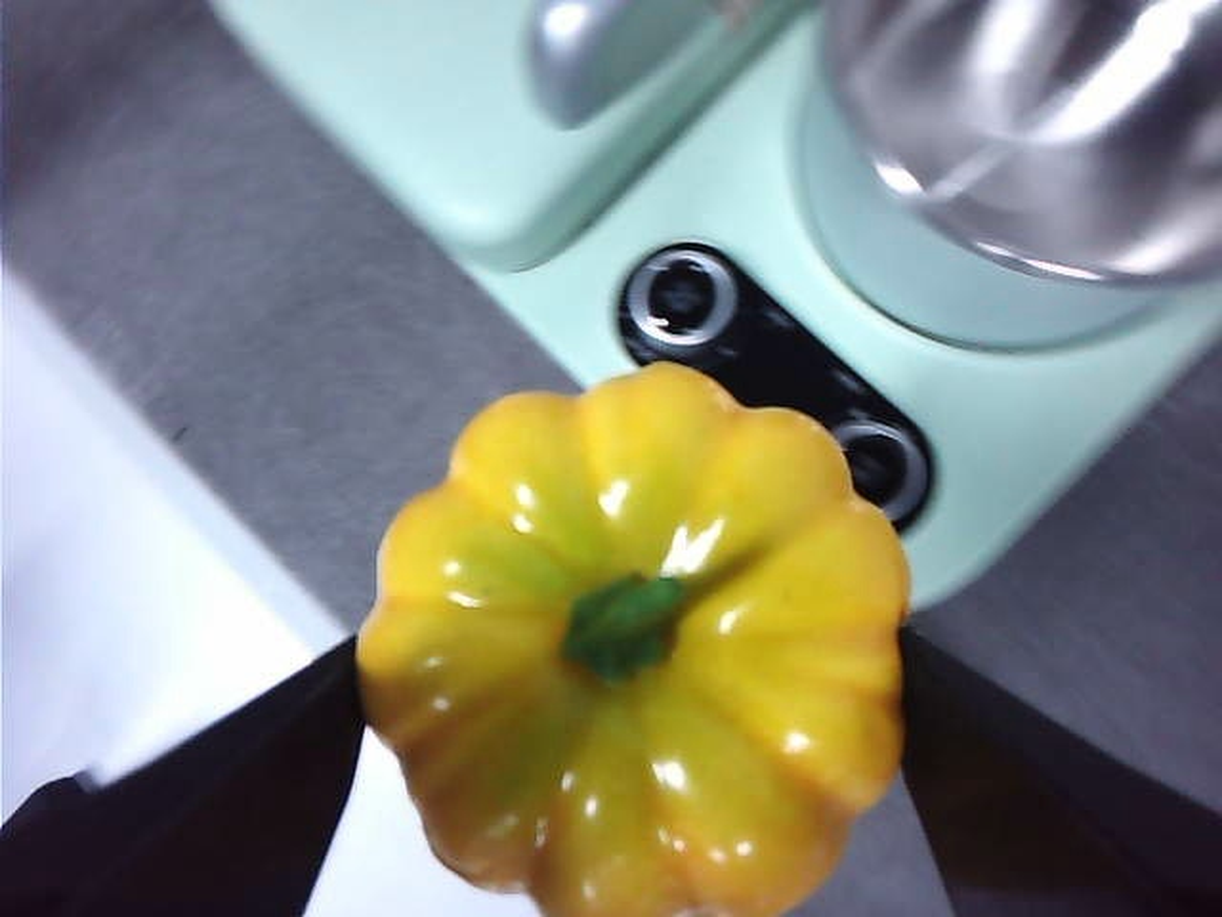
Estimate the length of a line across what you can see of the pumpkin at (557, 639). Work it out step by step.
Physical span ≈ 6.9 cm
Opposite edges: (359, 639), (896, 639)
Span in pixels = 896 - 359 = 537 px
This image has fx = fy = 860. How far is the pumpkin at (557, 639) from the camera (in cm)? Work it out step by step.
Depth = focal length * physical span / span in pixels = 860 * 6.9 / 537 = 11.1 cm
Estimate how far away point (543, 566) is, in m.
0.112
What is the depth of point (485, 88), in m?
0.291
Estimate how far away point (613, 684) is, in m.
0.108
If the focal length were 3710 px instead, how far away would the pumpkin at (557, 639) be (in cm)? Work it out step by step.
Depth = focal length * physical span / span in pixels = 3710 * 6.9 / 537 = 47.7 cm
